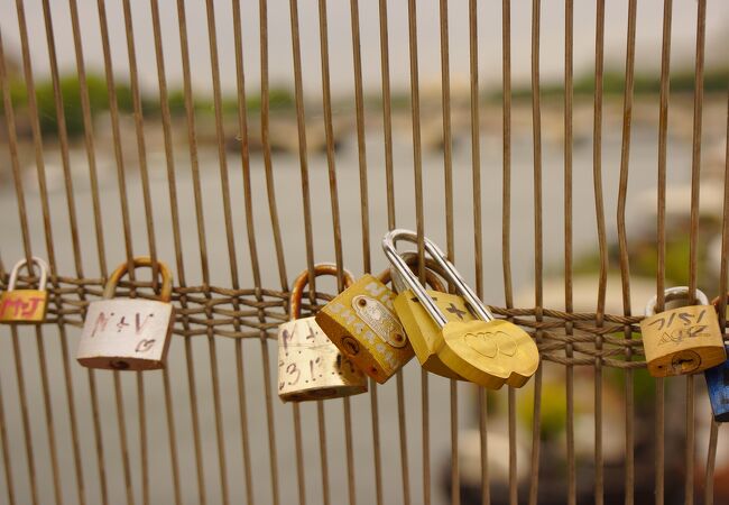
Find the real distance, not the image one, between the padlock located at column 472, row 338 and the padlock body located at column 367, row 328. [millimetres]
47 millimetres
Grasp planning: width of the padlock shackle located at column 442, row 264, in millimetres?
20 millimetres
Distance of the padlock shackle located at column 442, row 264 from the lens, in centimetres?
51.9 centimetres
